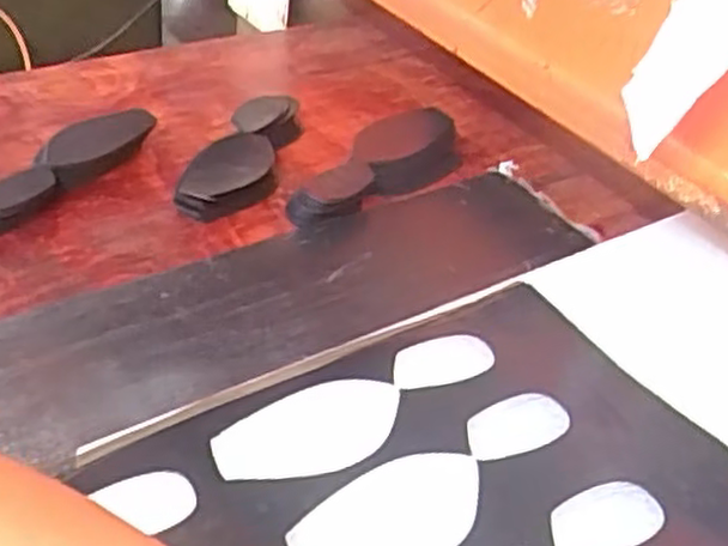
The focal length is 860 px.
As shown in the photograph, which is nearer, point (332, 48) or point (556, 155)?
point (556, 155)

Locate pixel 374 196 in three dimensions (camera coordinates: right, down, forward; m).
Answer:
(0.009, -0.067, 0.758)

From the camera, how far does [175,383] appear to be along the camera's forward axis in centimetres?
56.9

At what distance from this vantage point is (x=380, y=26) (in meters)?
1.08

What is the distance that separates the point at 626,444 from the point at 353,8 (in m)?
0.75

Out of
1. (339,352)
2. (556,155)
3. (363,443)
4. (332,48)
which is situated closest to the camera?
(363,443)

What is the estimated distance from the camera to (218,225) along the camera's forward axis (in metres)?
0.72

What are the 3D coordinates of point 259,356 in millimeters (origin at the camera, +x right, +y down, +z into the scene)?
(-73, 58, 596)

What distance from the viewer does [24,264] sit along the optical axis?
669 mm

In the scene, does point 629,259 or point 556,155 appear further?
point 556,155

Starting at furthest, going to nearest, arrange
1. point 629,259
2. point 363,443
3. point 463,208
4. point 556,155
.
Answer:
point 556,155 → point 463,208 → point 629,259 → point 363,443

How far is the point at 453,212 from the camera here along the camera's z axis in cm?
75.9

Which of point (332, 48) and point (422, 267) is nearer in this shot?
point (422, 267)

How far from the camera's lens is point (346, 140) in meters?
0.86

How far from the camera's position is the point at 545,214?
2.512 feet

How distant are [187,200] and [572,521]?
0.41 meters

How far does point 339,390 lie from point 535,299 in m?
0.17

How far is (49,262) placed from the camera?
2.209 feet

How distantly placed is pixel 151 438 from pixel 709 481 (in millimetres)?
315

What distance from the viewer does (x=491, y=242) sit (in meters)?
0.73

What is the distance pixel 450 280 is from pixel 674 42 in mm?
235

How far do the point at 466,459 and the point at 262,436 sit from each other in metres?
0.12

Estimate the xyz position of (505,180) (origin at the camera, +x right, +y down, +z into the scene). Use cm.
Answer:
(13.0, -8.5, 79.8)
